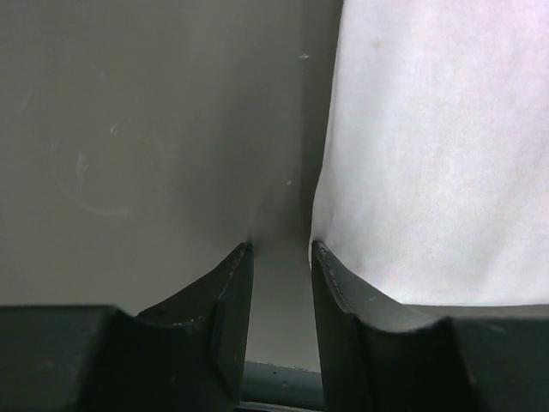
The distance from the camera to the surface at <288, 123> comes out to 14.0 cm.
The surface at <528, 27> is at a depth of 11.3 cm.
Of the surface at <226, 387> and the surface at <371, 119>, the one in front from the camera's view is the surface at <226, 387>.
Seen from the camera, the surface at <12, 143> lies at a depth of 13.6 cm.
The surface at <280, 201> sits 14.7 cm from the camera.
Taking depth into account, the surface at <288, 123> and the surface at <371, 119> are 3.5 cm apart.
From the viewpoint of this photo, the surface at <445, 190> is 12.4 cm away.
